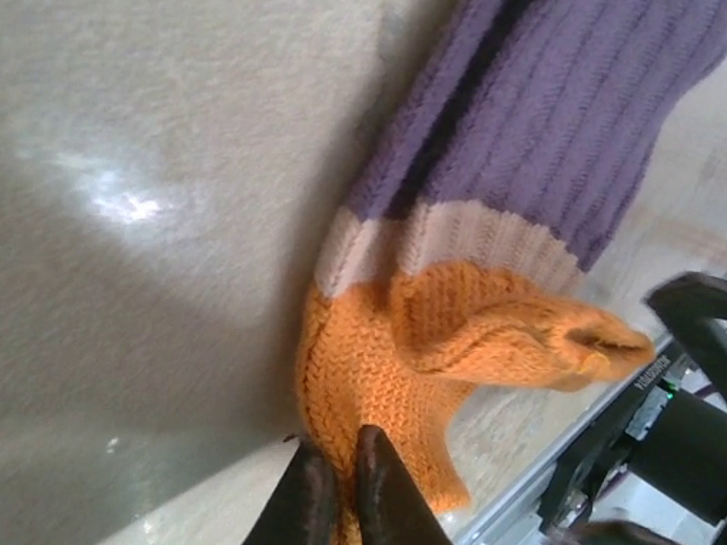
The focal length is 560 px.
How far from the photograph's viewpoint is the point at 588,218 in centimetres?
12.7

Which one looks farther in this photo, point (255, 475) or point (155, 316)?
point (255, 475)

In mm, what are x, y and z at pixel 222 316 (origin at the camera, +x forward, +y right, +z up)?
(77, -20, -6)

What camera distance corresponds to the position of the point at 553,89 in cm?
9.6

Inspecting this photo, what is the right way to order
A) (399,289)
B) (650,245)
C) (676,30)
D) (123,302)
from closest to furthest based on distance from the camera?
(123,302) < (399,289) < (676,30) < (650,245)

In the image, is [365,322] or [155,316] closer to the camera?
[155,316]

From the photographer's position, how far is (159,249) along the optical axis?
0.064 meters

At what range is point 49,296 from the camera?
57 millimetres

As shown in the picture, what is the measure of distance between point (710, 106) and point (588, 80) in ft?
0.410

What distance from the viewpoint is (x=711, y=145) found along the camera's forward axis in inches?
8.72

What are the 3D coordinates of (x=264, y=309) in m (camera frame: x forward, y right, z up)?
(0.082, -0.015, -0.005)

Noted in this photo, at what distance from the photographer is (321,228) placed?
83 mm

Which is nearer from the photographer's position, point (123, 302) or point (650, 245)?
point (123, 302)

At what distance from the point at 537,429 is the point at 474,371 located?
0.162 m

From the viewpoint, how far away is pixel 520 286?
10.9 cm

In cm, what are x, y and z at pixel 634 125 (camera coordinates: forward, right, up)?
(12.2, 5.8, 3.2)

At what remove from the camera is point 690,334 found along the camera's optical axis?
15.3 cm

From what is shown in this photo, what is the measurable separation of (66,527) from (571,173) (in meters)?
0.105

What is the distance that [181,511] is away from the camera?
3.56 inches

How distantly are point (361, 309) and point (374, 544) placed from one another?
34 millimetres

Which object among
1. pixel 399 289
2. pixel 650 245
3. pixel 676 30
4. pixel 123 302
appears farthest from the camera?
pixel 650 245

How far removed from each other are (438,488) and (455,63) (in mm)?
83
